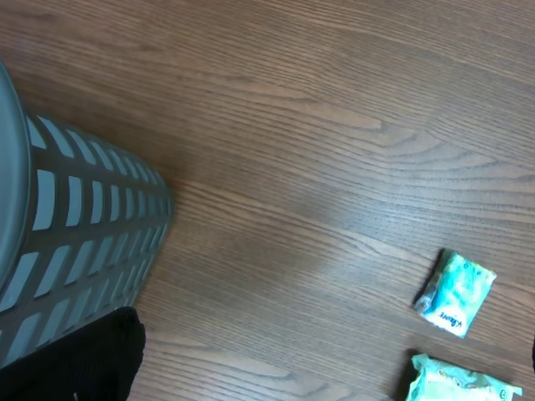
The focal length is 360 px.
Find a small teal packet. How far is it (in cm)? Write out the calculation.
Location: (453, 299)
Edges: (437, 326), (471, 262)
Size in the image = √((471 - 437)² + (326 - 262)²) = 72 px
Physical size ≈ 7.1 cm
Depth = focal length · physical size / size in the image = 360 · 7.1 / 72 = 35.5 cm
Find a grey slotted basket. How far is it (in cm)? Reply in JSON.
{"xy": [98, 211], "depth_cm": 20.8}
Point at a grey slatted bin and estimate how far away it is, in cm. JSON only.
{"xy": [68, 202], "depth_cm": 17.4}
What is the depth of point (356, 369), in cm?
38.3
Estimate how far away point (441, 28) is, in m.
0.391
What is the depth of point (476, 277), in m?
0.355
